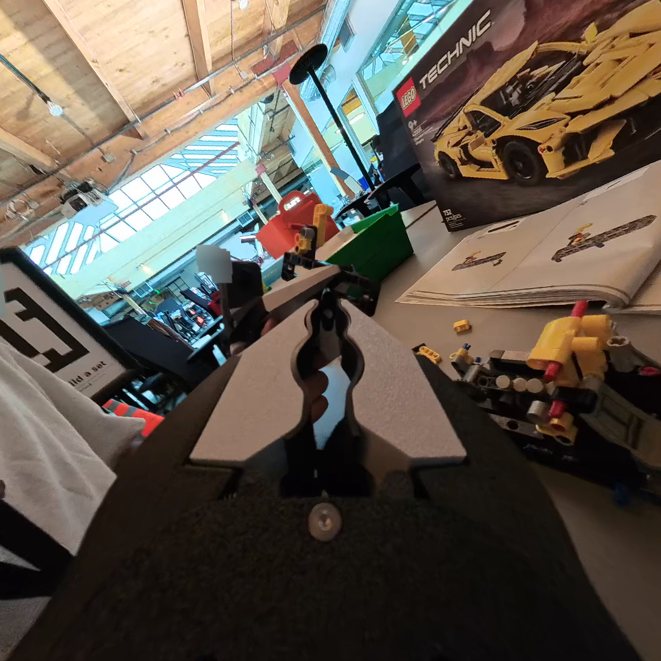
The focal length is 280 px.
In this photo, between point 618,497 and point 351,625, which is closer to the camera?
point 351,625

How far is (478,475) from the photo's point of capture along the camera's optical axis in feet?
0.198

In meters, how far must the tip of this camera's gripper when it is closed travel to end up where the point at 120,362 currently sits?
0.598

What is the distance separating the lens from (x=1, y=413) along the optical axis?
206mm

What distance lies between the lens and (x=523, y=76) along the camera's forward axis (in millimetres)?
321

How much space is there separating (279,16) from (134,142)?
8.765 ft

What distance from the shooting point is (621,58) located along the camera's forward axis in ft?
0.850

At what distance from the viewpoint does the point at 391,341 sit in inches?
4.01

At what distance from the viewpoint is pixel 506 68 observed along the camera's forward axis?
1.076 ft

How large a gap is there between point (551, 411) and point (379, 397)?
0.098 metres

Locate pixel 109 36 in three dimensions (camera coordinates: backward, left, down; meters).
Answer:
(-2.874, 2.292, -3.045)

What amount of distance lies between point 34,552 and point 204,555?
8.59 inches

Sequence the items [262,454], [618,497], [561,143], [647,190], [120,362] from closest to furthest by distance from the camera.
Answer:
[262,454]
[618,497]
[647,190]
[561,143]
[120,362]

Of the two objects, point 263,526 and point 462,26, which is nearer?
point 263,526

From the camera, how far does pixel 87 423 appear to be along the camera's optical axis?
310mm

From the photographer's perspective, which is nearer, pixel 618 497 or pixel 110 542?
pixel 110 542

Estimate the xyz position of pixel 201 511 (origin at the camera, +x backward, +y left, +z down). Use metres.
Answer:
(-0.051, 0.024, 0.033)

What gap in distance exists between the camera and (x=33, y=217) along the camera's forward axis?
3.850m

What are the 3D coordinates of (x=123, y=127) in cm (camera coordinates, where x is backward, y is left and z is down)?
(-402.3, 300.4, -294.9)

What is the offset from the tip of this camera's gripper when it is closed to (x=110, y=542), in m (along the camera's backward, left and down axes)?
(0.102, 0.039, 0.054)

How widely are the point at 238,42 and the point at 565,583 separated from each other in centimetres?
581.4

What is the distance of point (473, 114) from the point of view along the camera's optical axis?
386mm

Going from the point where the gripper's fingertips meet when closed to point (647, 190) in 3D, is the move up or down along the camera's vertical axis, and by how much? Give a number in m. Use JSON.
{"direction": "up", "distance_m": 0.110}

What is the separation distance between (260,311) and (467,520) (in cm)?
18.1

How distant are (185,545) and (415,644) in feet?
0.123

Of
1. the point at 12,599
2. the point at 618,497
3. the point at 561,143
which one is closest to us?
the point at 618,497

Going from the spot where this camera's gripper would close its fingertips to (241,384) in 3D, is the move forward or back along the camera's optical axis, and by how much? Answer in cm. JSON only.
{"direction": "back", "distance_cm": 6.8}
